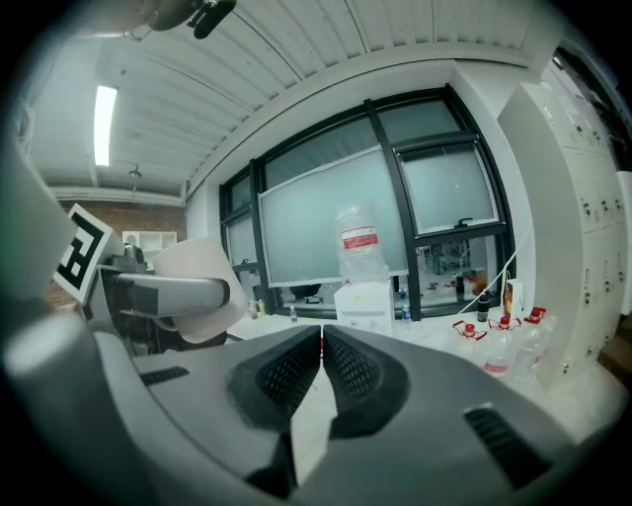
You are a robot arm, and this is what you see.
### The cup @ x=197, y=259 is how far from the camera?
approx. 11.0 cm

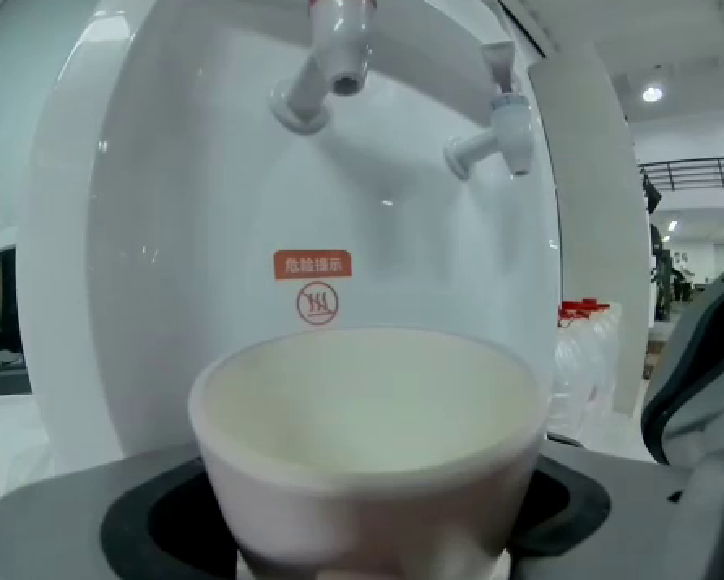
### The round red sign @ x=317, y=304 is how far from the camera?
approx. 12.9 cm

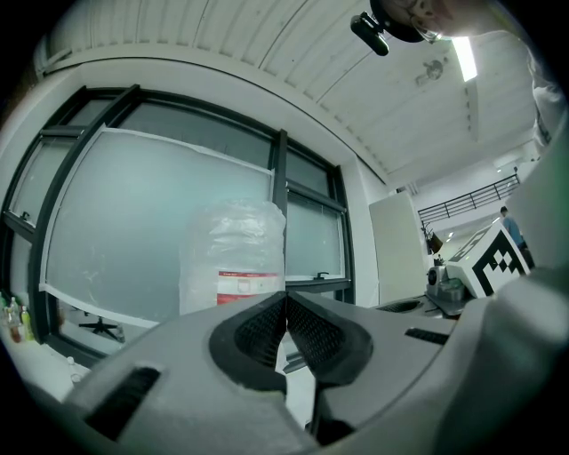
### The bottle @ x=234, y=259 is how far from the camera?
approx. 23.4 cm

